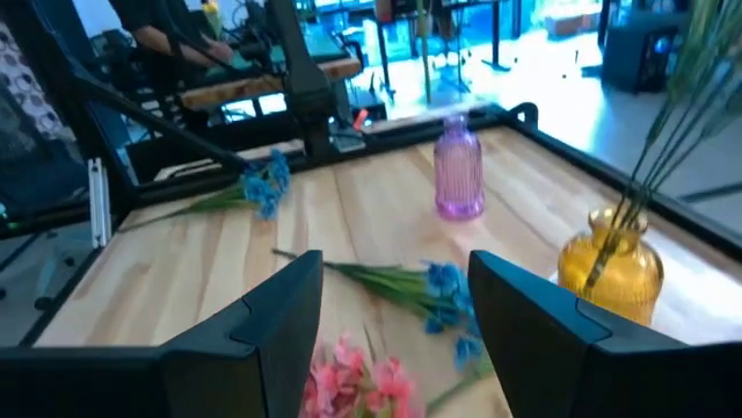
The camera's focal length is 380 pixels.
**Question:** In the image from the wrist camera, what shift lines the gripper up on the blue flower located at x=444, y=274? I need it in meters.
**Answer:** Right 0.058 m; down 0.125 m

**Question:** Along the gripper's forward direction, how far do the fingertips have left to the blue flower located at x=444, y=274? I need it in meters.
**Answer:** 0.205 m

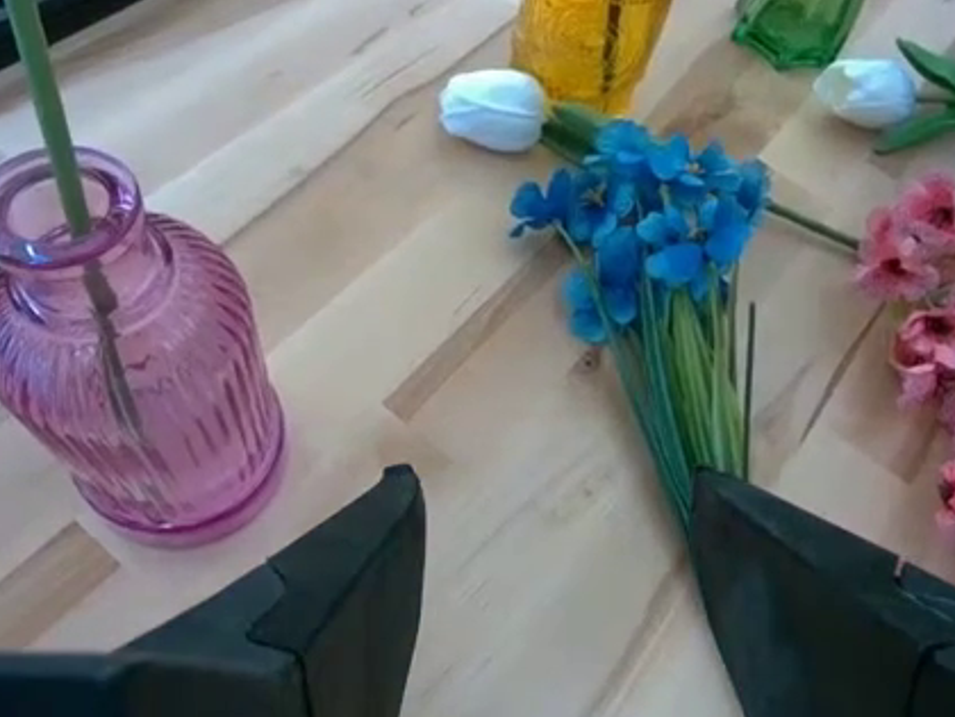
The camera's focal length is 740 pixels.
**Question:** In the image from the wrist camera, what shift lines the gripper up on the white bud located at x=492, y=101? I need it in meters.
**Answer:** Left 0.012 m; up 0.056 m

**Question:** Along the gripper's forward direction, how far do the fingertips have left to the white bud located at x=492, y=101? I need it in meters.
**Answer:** 0.240 m

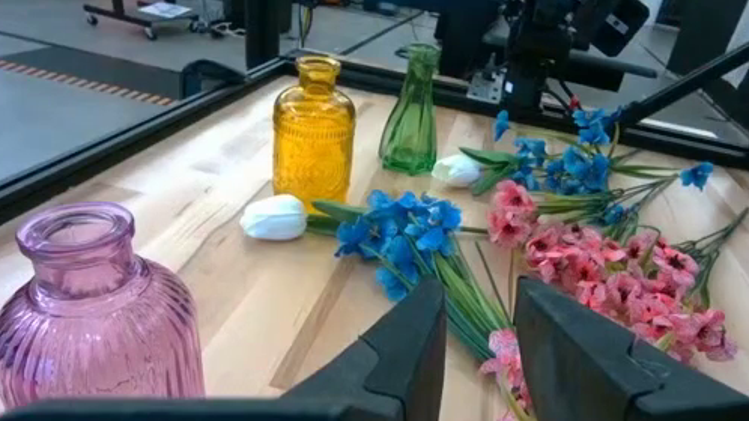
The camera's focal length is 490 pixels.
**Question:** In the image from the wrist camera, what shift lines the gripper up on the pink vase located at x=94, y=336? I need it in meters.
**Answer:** Left 0.120 m; down 0.034 m

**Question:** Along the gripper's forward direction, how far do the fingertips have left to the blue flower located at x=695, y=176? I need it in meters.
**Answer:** 0.351 m

